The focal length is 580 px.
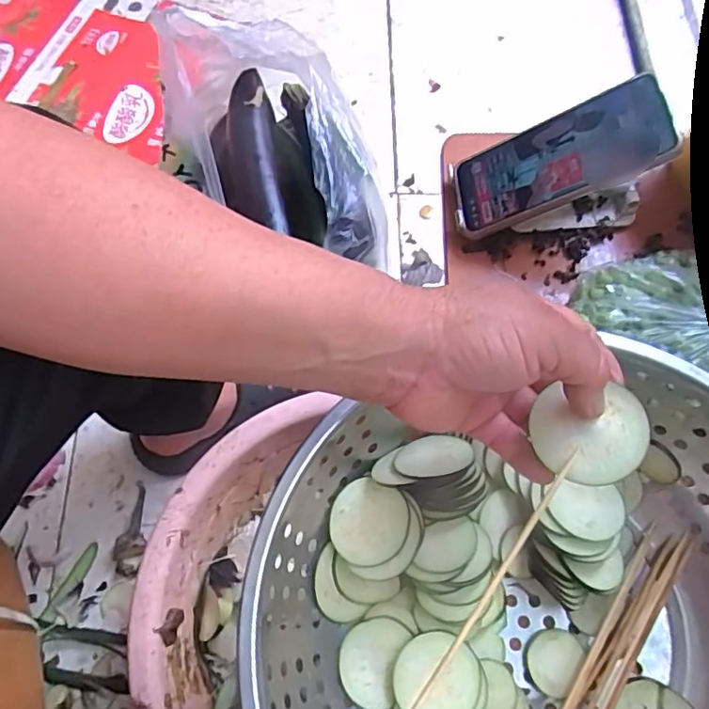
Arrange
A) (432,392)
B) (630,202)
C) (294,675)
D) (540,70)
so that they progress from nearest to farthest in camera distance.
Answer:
(432,392)
(294,675)
(630,202)
(540,70)

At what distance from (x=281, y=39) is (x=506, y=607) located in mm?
540

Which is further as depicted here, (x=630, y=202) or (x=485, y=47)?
(x=485, y=47)

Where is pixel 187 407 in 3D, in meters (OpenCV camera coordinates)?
(-0.143, 0.045, 0.497)

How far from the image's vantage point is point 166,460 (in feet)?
2.160

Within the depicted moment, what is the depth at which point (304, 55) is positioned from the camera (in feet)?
1.998

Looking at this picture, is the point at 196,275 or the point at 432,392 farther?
the point at 432,392

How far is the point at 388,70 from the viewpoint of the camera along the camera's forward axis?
0.914m

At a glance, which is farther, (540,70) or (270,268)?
(540,70)

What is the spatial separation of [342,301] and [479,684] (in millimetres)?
262

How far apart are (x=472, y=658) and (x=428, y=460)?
0.125 metres

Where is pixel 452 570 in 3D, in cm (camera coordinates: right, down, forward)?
(6.1, 13.3, 36.0)

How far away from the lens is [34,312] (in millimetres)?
221

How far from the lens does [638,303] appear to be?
0.437 m

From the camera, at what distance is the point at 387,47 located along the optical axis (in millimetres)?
932

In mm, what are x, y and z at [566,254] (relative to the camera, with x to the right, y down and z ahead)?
(180, -85, 493)

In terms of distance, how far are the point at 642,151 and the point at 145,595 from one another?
51.3 cm

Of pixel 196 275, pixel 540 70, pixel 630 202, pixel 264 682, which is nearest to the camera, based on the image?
pixel 196 275

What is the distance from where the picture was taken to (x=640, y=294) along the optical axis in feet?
1.442

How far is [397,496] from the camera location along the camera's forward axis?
38.6 centimetres

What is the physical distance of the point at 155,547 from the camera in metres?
0.496

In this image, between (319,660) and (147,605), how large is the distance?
189 mm

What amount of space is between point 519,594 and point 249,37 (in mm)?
521
